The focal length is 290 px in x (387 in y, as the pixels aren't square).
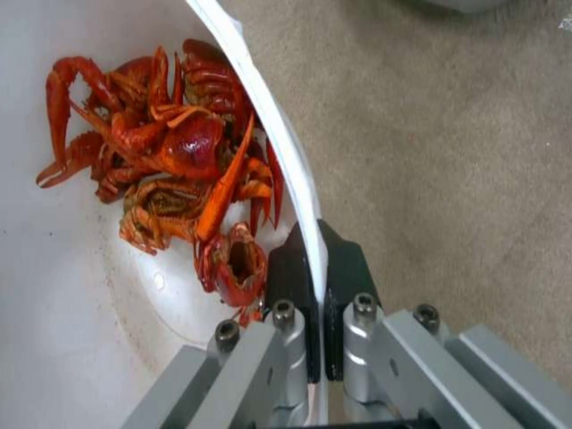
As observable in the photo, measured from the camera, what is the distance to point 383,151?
679 millimetres

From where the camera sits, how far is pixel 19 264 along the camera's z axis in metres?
0.184

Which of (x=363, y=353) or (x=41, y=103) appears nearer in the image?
(x=363, y=353)

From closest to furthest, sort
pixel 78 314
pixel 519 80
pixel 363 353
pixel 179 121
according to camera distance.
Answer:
pixel 363 353, pixel 179 121, pixel 78 314, pixel 519 80

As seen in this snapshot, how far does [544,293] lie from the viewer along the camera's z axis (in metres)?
0.577

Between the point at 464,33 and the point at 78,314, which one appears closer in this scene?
the point at 78,314

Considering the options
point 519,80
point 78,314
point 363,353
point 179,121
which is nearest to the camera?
point 363,353

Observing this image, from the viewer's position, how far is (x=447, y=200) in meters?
0.633

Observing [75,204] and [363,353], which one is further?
[75,204]

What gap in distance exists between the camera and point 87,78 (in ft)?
0.559

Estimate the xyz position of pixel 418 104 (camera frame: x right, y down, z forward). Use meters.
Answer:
(0.295, -0.185, 0.641)

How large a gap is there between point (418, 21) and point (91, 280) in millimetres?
694

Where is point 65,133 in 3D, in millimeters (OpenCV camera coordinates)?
(-139, -39, 181)

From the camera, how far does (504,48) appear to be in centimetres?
56.7

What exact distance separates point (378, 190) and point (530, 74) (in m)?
0.330

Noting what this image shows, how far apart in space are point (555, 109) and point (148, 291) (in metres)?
0.724

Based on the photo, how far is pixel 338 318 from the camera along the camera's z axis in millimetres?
97

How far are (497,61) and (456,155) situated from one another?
0.154m

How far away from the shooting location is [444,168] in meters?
0.630

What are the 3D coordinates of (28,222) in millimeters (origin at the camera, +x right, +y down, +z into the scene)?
(-167, 3, 185)

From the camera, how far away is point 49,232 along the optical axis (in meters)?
0.193

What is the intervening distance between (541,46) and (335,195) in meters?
0.455

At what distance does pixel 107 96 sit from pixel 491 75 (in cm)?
68.3
